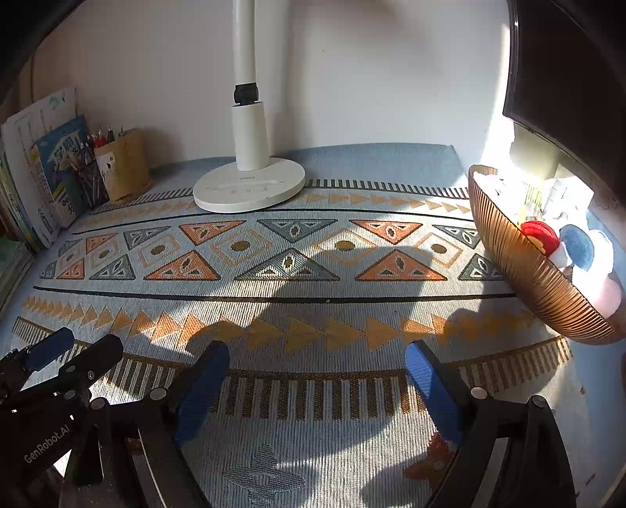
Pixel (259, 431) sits 11 centimetres from the camera.
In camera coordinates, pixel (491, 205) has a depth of 14 centimetres.
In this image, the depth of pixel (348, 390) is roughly 13 centimetres.
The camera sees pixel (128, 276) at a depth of 19 centimetres.
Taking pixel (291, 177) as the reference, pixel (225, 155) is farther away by 7 centimetres.
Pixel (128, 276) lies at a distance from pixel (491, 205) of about 33 centimetres.
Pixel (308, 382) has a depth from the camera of 13 centimetres.
